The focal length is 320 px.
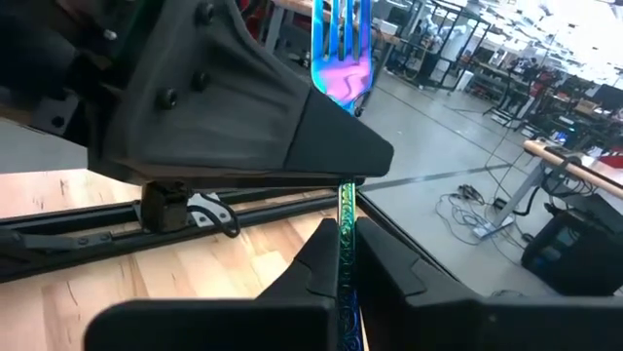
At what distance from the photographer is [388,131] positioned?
3.781 meters

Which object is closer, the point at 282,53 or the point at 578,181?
the point at 578,181

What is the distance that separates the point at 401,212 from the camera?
2.318 m

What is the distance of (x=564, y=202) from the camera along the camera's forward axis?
7.066ft

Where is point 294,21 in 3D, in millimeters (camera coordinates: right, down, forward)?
(-198, -1635, 3292)

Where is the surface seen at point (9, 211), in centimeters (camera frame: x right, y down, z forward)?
(-35.7, 3.9, 36.6)

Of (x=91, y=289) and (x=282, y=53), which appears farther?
(x=282, y=53)

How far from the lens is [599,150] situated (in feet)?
7.738

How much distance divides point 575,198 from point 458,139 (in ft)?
8.065

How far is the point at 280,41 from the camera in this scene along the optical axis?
133.43 inches

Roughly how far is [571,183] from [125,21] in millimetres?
2743

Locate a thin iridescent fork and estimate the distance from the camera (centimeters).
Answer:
[345,61], 11.7 centimeters

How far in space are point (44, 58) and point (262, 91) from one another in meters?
0.059

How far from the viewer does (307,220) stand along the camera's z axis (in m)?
0.541

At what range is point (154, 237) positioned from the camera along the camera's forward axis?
39.1 centimetres

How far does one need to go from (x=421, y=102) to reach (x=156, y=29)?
18.529 feet

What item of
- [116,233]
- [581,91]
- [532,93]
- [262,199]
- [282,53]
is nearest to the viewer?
[116,233]

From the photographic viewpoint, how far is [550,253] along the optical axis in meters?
2.128
